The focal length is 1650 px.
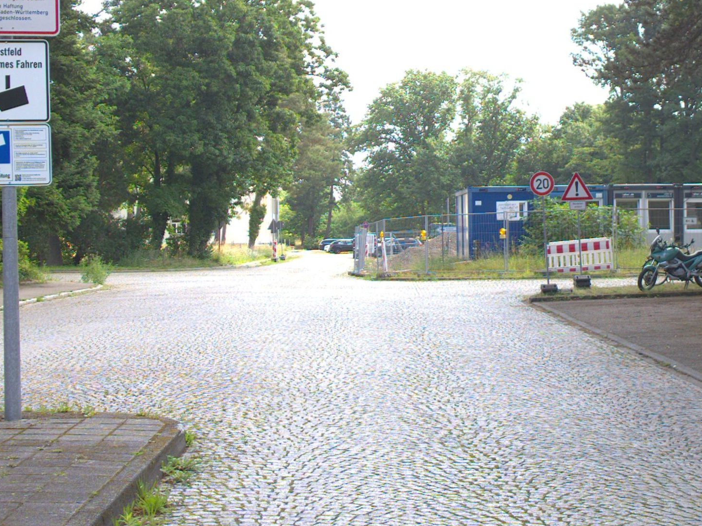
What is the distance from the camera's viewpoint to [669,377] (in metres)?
18.8

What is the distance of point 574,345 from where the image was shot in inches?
946

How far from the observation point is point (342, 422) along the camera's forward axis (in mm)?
13735

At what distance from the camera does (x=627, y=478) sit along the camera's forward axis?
11074 millimetres

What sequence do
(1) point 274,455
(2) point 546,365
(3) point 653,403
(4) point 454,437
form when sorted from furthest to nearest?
(2) point 546,365 > (3) point 653,403 > (4) point 454,437 > (1) point 274,455

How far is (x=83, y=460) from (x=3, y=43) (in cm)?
343

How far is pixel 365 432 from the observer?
43.0 feet

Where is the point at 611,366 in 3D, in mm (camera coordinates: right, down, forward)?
(3223, 1273, 20438)

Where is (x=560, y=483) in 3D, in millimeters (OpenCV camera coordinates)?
(1341, 1399, 10561)

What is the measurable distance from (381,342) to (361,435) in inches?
426

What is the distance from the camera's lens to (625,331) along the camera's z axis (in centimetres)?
2735

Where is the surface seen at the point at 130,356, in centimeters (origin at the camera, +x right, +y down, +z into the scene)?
(-272, 114, 2036)

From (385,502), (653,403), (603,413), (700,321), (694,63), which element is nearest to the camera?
(385,502)

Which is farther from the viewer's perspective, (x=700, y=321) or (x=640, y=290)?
(x=640, y=290)

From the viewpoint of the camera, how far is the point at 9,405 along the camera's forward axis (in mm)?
14562

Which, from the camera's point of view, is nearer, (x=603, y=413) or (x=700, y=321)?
(x=603, y=413)

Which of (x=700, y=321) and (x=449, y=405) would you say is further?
(x=700, y=321)

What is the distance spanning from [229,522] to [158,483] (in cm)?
80

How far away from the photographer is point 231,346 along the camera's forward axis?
22.2 metres

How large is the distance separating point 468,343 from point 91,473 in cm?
1435

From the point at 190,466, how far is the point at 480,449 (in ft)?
8.63

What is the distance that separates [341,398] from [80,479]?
6.78m

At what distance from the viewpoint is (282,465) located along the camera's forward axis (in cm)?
1099
